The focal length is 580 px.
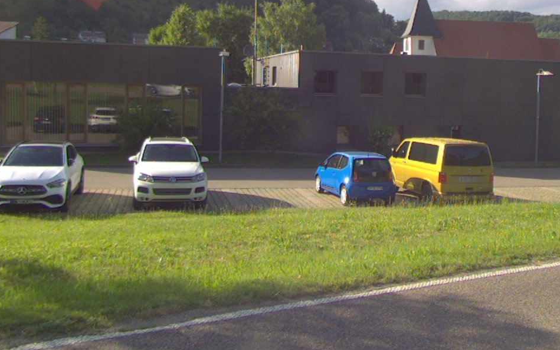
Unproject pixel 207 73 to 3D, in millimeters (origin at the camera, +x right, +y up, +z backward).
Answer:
(-3481, 4727, -28240)

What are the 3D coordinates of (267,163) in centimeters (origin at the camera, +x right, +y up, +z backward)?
(-52, 51, -2597)

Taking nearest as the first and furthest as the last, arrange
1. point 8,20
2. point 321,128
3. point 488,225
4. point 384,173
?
point 488,225 → point 384,173 → point 321,128 → point 8,20

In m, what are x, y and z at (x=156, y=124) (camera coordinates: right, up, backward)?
(-5.45, 2.17, -26.33)

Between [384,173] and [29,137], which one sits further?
[29,137]

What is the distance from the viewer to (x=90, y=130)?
29.9 meters

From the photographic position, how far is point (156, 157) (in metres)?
16.1

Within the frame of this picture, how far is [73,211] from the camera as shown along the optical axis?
1431 centimetres

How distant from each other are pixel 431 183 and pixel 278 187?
510 centimetres

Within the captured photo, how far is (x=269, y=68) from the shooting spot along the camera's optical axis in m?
35.8

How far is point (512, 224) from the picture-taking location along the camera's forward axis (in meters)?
8.85

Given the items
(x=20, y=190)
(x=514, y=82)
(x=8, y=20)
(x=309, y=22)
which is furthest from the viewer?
(x=309, y=22)

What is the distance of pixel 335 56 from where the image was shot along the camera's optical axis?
96.4 ft

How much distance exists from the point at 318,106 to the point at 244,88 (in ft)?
14.6

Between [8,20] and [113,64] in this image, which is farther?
[8,20]

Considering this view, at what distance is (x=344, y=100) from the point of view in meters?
29.9

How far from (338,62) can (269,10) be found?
42408 millimetres

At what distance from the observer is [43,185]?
14.8 metres

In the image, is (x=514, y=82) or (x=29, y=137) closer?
(x=29, y=137)

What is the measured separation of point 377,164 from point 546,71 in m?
20.2

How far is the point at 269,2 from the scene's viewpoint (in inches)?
2733

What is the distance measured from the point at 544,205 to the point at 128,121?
18830mm

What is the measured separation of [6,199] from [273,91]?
48.6 ft
